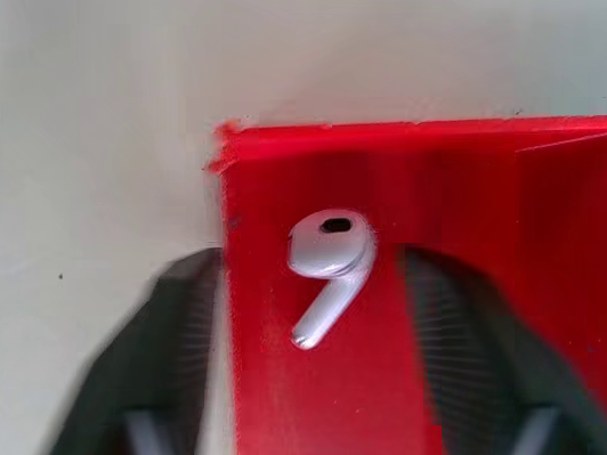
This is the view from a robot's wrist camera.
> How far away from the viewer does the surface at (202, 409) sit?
The depth is 8.0 centimeters.
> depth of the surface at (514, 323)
Maybe 6.9 centimeters.
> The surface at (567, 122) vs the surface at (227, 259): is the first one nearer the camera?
Yes
